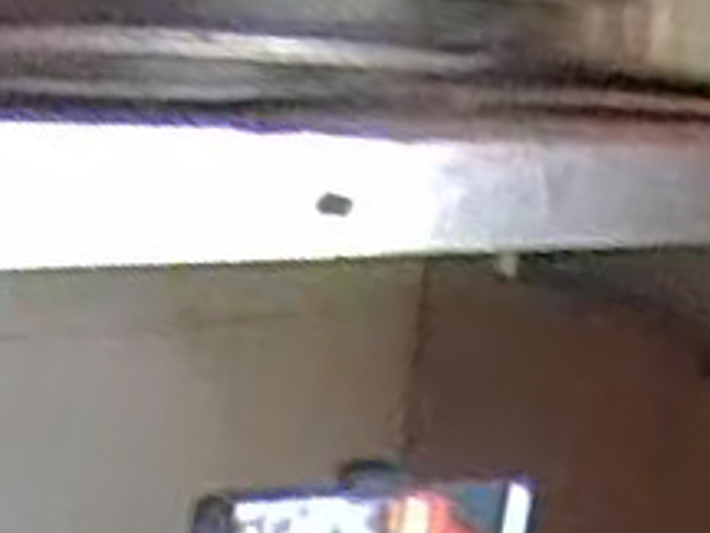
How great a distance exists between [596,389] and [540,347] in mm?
52

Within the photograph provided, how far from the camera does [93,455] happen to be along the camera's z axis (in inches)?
52.83

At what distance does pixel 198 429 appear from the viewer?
1364mm

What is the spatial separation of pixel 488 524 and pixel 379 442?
0.601 m

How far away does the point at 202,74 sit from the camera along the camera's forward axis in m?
0.636

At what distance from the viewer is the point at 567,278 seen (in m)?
1.395

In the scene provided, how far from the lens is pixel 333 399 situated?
1408 millimetres

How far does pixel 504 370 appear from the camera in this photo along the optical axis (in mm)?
1409

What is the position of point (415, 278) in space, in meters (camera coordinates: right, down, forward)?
(0.045, 0.009, 1.416)

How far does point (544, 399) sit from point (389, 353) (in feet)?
0.395

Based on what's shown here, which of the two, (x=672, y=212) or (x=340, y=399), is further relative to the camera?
(x=340, y=399)

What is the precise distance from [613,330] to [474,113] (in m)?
0.693

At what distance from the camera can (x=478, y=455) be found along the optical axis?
1.420 meters

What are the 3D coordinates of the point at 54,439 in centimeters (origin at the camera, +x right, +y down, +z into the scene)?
(-21.3, 12.2, 132.9)

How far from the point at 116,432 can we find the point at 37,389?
6.8 cm

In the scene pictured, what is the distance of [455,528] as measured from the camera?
32.27 inches

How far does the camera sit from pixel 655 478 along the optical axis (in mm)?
1357

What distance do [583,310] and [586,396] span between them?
0.205 ft

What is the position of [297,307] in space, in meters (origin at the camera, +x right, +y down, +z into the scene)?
(-0.042, 0.030, 1.375)

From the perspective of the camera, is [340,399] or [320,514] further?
[340,399]
